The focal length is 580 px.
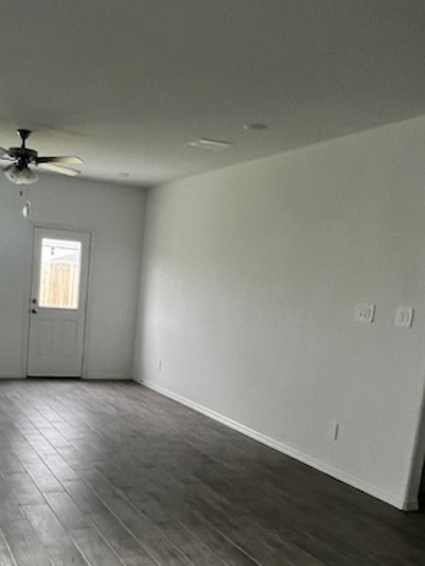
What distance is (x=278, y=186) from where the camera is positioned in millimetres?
5839

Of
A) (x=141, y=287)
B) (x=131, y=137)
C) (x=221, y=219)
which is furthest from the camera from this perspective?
(x=141, y=287)

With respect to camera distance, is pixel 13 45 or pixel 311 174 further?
pixel 311 174

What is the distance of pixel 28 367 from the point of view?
7.54 m

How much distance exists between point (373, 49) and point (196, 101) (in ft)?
4.32

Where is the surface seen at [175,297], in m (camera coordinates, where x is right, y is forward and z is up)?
(-0.50, 7.41, -0.21)

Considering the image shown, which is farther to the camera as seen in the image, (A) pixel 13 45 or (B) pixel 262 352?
(B) pixel 262 352

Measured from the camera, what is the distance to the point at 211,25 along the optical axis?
3047mm

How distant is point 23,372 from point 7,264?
146cm

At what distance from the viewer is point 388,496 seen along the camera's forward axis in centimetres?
427

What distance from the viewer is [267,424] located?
5549mm

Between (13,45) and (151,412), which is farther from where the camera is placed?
(151,412)

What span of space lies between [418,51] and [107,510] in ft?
9.96

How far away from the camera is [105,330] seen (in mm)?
8128

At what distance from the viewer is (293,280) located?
5.49 m

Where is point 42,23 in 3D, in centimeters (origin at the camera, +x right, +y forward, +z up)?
(-87, 307, 127)

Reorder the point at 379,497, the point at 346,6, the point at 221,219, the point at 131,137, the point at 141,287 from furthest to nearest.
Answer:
the point at 141,287 > the point at 221,219 > the point at 131,137 > the point at 379,497 > the point at 346,6

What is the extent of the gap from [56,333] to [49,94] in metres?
4.13

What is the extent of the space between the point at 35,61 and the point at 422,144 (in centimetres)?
264

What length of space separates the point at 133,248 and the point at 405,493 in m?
5.23

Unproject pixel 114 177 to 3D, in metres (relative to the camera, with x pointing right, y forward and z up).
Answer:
(-1.30, 7.71, 1.31)

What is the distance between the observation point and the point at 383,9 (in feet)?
9.43

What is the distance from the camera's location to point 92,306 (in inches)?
315
